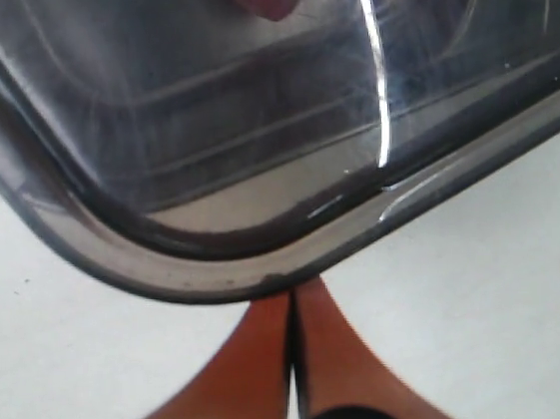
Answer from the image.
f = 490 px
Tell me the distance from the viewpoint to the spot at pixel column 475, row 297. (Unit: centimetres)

23.1 centimetres.

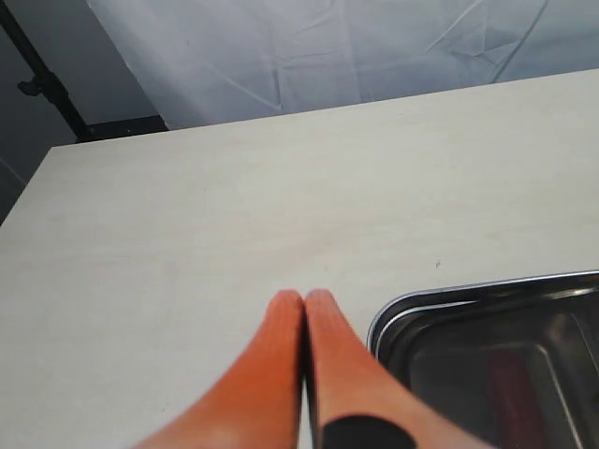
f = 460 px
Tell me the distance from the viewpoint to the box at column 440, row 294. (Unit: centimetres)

30.3 centimetres.

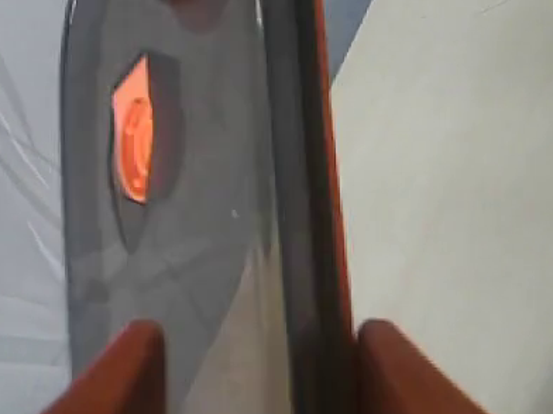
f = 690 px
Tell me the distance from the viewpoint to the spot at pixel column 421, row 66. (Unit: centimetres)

56.5 centimetres.

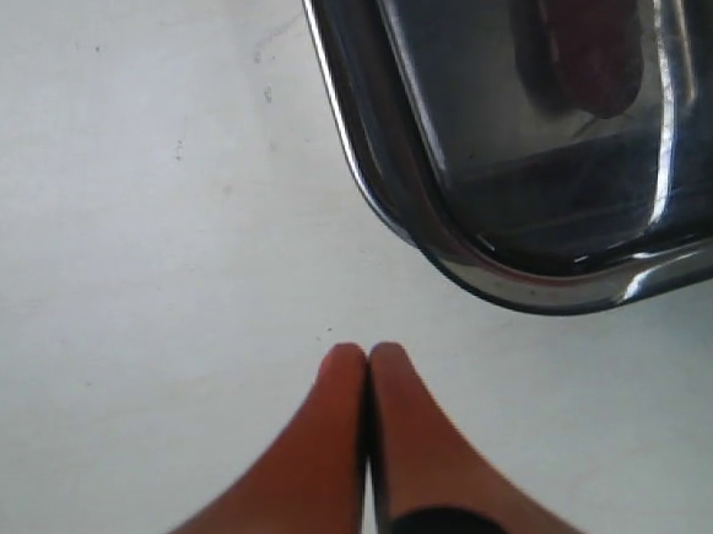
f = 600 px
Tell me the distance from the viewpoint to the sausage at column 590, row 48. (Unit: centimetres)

20.1 centimetres.

